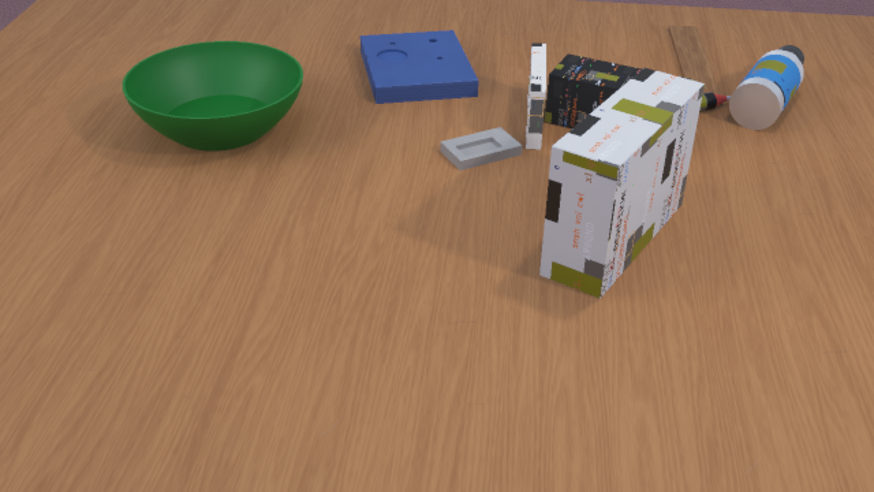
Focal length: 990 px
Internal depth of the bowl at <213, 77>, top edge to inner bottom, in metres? 0.04
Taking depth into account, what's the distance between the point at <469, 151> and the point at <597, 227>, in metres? 0.23
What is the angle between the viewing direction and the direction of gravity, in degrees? 55
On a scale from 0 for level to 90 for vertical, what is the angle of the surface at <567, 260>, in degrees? 90
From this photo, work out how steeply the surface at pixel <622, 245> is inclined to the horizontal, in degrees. 90
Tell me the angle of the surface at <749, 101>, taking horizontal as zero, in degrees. 90
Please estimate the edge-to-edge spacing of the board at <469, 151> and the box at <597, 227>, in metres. 0.10
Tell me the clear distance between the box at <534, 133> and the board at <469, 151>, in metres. 0.01
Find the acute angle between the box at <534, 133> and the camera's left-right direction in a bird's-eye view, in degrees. 85
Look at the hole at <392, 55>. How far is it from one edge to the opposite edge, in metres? 0.03
